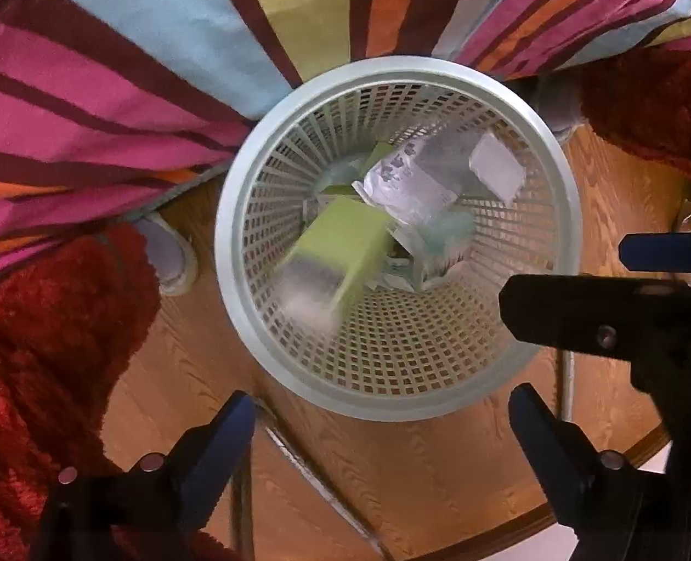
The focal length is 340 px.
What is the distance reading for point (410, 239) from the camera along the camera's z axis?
296 mm

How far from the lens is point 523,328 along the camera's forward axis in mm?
83

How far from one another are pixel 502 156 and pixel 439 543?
0.891m

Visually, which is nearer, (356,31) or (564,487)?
(564,487)

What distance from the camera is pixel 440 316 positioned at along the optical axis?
324 mm

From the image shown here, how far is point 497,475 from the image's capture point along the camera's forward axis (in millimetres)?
583

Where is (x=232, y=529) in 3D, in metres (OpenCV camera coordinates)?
(-0.124, 0.249, 0.261)

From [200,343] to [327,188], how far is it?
0.954ft

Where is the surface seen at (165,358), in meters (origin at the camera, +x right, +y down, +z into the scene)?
(-0.286, 0.116, 0.467)

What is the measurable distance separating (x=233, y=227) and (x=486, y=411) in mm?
529

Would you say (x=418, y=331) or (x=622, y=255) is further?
(x=418, y=331)

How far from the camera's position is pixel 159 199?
0.889ft

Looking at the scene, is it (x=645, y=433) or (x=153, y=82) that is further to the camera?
(x=645, y=433)

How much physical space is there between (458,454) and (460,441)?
3.6cm

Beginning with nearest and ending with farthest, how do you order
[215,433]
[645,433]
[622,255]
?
[215,433] < [622,255] < [645,433]

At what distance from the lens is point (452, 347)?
0.279 m

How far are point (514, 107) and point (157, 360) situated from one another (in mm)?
553

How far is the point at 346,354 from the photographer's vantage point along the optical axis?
0.277 m

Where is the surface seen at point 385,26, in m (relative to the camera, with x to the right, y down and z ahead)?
(0.015, -0.119, 0.123)

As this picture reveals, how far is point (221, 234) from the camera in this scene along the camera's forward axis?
0.190 m

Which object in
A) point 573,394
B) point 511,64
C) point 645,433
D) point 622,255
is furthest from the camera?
point 645,433

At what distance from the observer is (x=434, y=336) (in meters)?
0.302

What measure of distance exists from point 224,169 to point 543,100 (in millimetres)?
409
